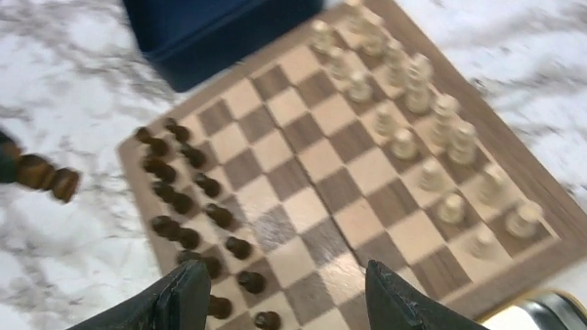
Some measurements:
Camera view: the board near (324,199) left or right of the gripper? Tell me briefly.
Easy: right.
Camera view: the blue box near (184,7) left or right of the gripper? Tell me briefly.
Easy: left.
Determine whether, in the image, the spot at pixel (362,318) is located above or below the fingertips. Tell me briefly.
In the image, the spot at pixel (362,318) is below the fingertips.
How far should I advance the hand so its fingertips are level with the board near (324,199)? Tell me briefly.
It's 139 millimeters.
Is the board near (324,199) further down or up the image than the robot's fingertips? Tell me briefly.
The board near (324,199) is further up in the image.
